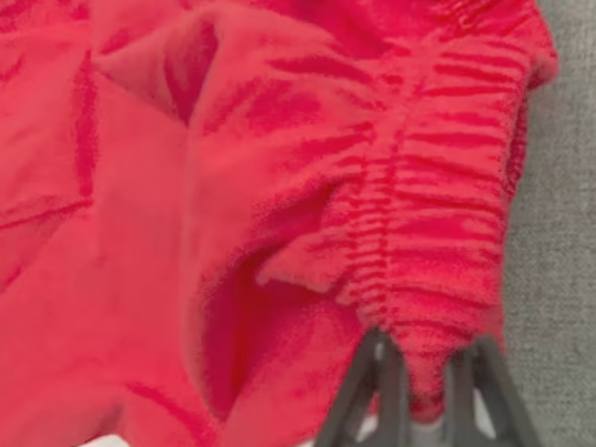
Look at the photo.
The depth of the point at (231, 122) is 13 cm.
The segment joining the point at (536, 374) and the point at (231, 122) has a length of 7 cm.
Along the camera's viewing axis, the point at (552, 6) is 16 cm out.
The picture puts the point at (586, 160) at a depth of 14 cm.
